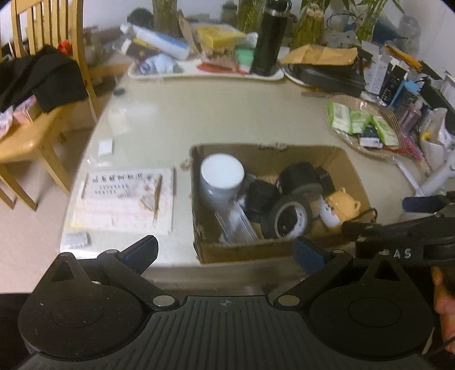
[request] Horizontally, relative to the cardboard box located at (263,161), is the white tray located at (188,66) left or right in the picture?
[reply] left
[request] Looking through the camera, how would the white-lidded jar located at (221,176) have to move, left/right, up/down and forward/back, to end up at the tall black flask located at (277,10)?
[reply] 0.12 meters to the right, 0.40 meters up, 0.10 meters forward
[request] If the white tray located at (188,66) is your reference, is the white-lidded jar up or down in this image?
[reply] down
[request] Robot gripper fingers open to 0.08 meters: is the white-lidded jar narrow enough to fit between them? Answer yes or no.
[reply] yes
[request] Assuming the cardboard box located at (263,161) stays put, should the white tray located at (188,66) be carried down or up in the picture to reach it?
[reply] down
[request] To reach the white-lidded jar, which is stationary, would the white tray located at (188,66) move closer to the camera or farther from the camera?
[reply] closer
